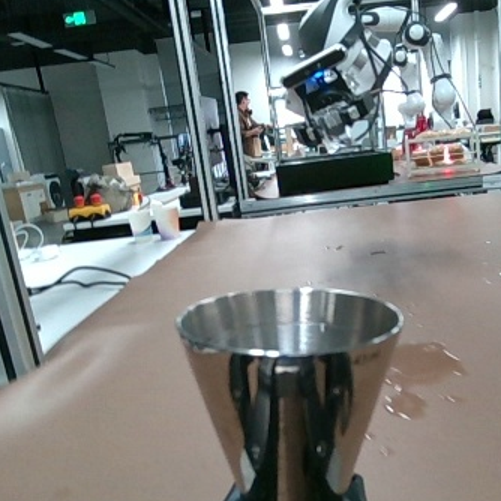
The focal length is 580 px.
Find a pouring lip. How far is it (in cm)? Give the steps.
Position in the image: (201, 342)
Edge pixels: (176, 322), (402, 322)
Apparent span = 402 - 176 = 226 px
Physical span ≈ 4.9 cm
Depth = focal length · physical span / apparent span = 580 · 4.9 / 226 = 12.6 cm
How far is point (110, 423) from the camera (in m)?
0.516
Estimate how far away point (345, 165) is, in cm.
237.9
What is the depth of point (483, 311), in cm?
70.8
